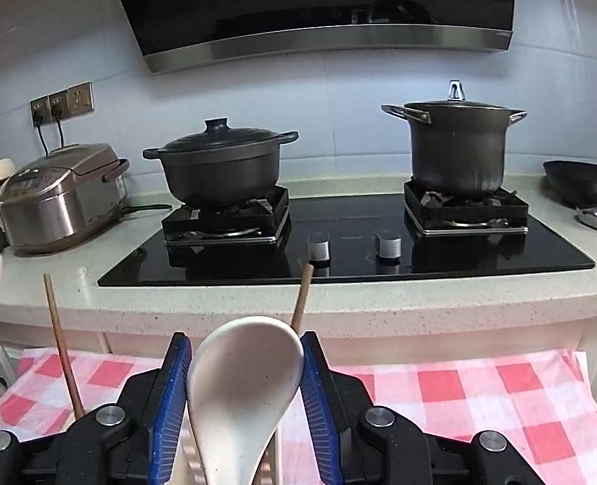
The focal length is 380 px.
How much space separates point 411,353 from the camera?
18.30 inches

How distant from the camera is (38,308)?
489 millimetres

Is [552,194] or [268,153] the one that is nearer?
[268,153]

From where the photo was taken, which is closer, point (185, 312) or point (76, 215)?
point (185, 312)

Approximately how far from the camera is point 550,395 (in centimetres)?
37.1

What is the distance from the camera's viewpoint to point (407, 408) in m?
0.399

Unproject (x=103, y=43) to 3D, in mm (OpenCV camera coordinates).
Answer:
(-542, -588, 892)

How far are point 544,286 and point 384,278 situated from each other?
23.2 cm

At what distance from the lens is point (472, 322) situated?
430 millimetres

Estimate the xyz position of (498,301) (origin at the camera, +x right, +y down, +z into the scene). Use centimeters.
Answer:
(24.9, 7.0, 42.1)

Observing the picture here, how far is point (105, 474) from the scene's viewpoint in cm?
5.3

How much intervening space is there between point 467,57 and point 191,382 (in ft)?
3.385

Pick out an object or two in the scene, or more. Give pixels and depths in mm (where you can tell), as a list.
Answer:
- black hob [345,245]: 617 mm
- pink-and-white checked cloth [457,400]: 400 mm
- rice cooker [61,202]: 697 mm
- wok [592,183]

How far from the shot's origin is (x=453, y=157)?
23.88 inches

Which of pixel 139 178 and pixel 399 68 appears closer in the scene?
pixel 399 68

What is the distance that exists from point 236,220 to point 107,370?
33.6 centimetres

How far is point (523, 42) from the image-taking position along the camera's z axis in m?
0.812

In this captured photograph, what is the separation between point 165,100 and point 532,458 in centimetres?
108.3
